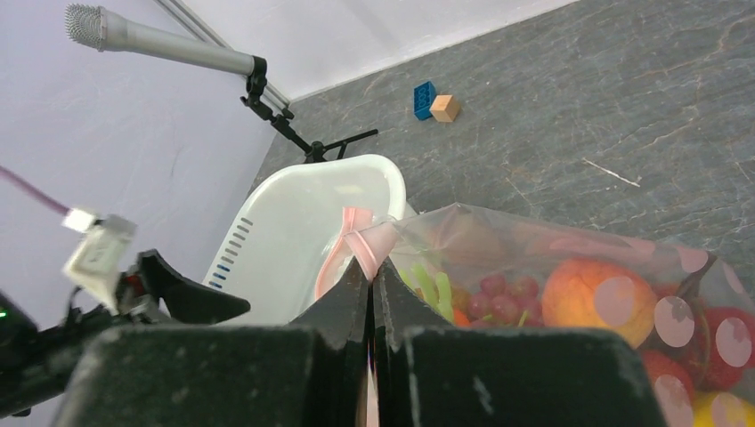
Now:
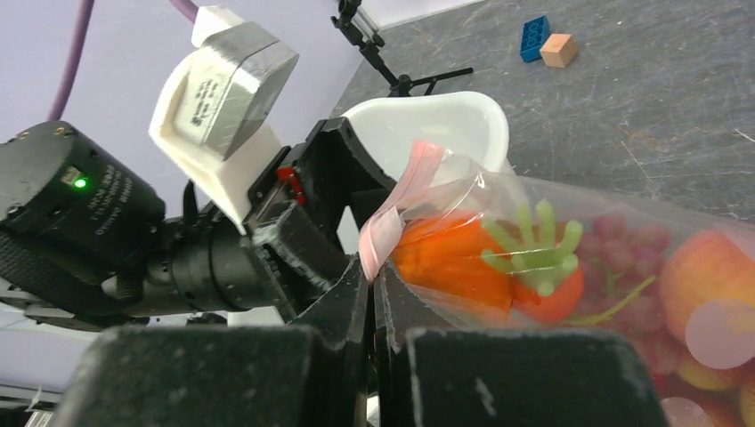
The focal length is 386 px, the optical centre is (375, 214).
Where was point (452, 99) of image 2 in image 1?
[356, 162]
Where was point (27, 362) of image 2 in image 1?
out of view
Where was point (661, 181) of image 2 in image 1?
[540, 206]
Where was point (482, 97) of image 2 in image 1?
[381, 159]
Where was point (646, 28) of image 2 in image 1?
[508, 86]
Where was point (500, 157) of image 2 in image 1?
[401, 206]
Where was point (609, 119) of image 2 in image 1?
[493, 161]
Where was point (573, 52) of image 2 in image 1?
[457, 109]
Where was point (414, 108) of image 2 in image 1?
[325, 173]
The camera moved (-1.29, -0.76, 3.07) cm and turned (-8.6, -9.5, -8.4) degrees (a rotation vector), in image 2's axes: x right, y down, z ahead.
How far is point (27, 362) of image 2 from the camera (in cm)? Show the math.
In image 1: out of view, so can't triangulate
Estimated depth: about 65.9 cm
